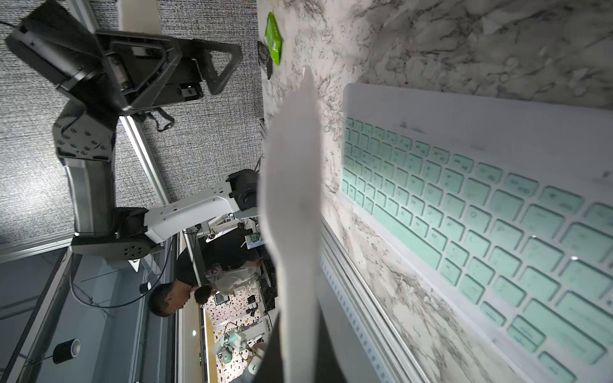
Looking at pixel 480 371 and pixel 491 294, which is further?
pixel 480 371

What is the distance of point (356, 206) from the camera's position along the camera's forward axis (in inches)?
11.69

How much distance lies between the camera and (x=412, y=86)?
18.7 centimetres

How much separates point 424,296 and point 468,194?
0.378 ft

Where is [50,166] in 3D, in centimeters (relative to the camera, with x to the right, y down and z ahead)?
(-73.2, -5.7, 62.6)

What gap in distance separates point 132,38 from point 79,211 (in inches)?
12.66

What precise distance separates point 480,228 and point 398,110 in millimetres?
115

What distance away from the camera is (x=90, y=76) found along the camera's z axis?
25.5 centimetres

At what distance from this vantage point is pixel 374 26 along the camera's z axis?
212 millimetres

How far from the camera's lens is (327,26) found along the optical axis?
0.932 feet

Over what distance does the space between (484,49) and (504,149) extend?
6.0cm

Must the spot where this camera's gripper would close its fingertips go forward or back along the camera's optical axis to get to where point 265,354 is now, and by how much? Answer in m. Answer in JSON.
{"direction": "back", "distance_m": 0.032}

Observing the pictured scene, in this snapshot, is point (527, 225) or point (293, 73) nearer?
point (527, 225)

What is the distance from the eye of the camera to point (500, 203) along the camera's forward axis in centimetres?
14.4

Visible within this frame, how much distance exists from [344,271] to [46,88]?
2.710 ft

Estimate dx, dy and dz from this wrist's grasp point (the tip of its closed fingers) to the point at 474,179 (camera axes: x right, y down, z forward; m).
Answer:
(0.126, -0.056, 0.060)

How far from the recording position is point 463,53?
14.7cm

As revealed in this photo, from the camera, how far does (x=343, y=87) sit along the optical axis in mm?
278

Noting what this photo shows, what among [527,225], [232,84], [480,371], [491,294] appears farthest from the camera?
[232,84]

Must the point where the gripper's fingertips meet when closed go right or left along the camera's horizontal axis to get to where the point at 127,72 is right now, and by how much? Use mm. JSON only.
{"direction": "left", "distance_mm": 163}

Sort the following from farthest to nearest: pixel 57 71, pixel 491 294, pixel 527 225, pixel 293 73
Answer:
pixel 293 73 > pixel 57 71 > pixel 491 294 > pixel 527 225

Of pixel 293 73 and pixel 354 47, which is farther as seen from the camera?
pixel 293 73

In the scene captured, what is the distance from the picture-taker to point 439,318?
0.684ft

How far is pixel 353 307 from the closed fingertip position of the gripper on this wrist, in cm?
32.9

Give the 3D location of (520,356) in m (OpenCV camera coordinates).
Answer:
(0.151, 0.108, 0.147)

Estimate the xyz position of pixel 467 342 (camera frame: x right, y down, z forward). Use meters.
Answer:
(0.145, 0.125, 0.185)

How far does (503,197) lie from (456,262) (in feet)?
0.205
